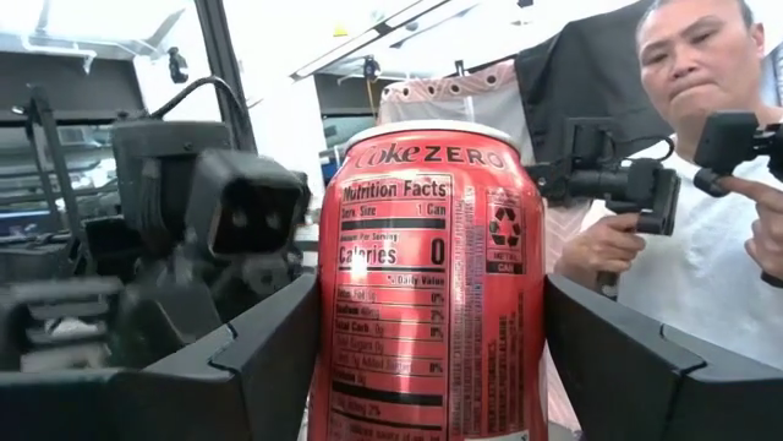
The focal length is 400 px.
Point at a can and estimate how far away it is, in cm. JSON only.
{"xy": [431, 373], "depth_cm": 8.2}
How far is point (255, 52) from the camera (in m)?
3.879
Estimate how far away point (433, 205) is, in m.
0.088
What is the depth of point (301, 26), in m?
3.993
